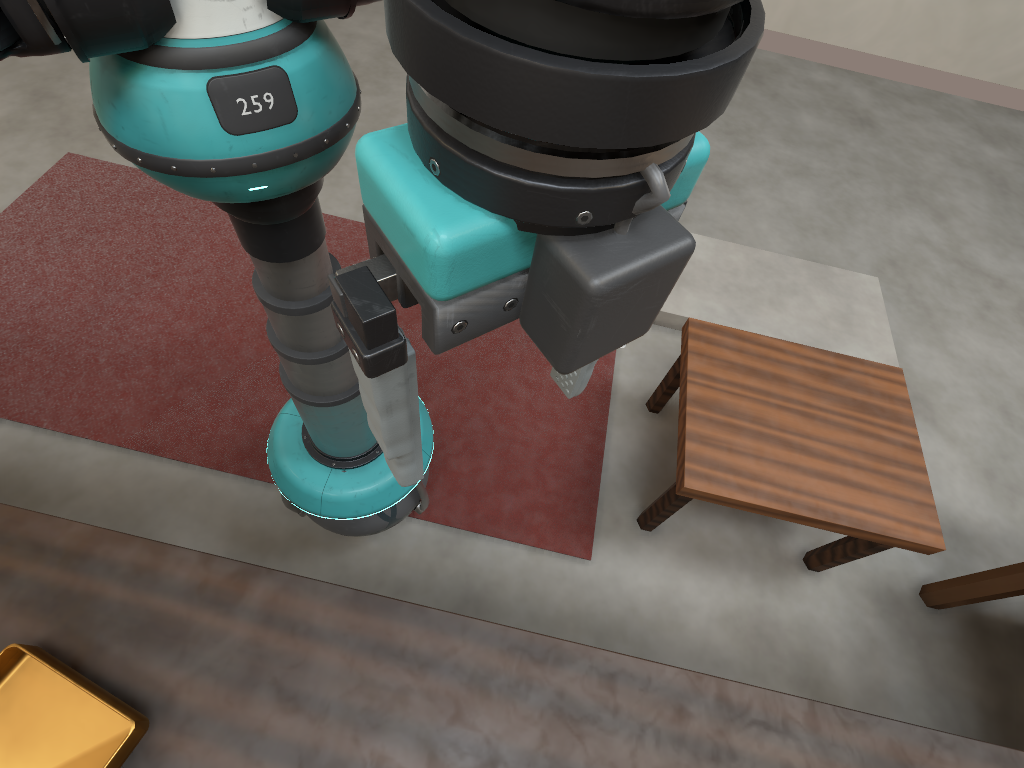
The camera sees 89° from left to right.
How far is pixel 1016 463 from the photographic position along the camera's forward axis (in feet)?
5.868

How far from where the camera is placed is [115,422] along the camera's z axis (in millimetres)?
1471

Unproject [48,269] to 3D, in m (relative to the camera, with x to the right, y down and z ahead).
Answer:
(-1.528, -0.377, 1.708)

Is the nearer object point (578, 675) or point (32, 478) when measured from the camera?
point (578, 675)

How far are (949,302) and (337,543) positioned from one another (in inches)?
100.45

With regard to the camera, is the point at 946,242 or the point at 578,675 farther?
the point at 946,242

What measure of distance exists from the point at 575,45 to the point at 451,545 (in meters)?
1.439

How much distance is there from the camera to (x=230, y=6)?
1.296 feet

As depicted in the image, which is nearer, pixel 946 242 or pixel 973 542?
pixel 973 542

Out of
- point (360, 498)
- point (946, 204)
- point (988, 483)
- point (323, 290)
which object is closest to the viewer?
point (323, 290)

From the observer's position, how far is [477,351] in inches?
68.69

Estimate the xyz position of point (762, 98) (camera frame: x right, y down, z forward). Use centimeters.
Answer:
(137.8, -157.0, 285.0)

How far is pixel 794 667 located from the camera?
4.474 feet

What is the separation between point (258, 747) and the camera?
1.715 feet

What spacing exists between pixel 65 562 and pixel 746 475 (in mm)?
1204

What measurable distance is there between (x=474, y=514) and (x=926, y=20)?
3.978 metres

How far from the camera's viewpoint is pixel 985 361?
2022mm

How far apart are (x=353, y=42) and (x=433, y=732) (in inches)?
120.74

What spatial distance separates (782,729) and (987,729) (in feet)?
4.254

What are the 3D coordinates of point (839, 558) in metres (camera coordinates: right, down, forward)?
(0.877, 0.467, 1.387)

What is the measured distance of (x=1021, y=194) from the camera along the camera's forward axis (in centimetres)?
266.6

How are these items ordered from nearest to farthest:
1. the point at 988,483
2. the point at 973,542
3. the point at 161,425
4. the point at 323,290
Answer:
the point at 323,290, the point at 161,425, the point at 973,542, the point at 988,483

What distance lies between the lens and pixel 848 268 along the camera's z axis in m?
2.207
